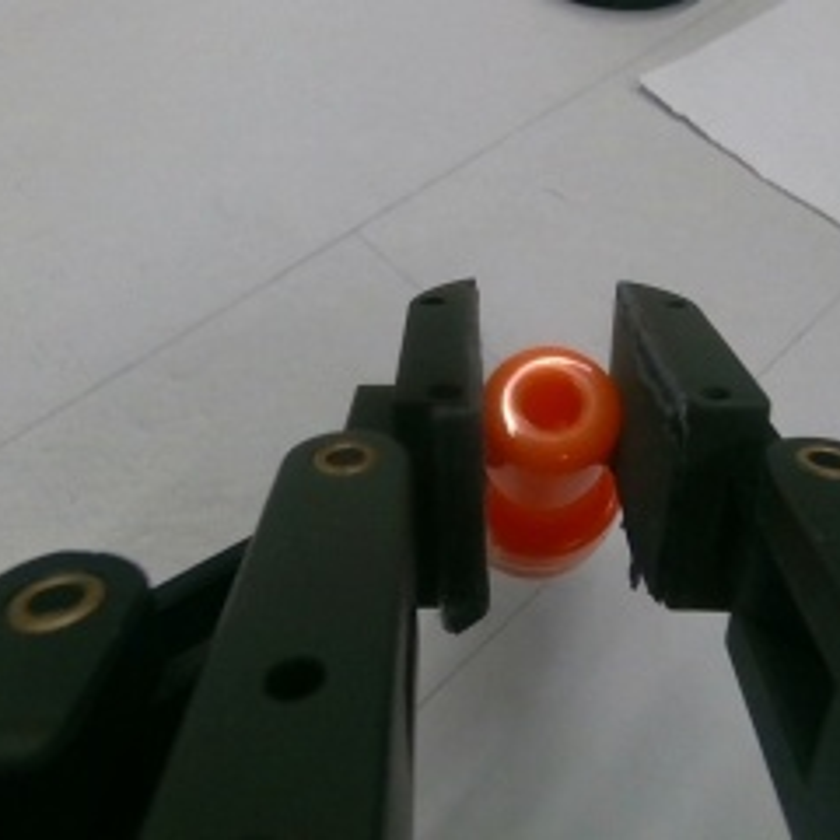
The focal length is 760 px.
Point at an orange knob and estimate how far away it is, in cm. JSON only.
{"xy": [551, 407], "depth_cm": 10.7}
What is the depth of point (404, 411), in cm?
8.4
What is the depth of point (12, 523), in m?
0.14
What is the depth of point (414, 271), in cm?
17.5
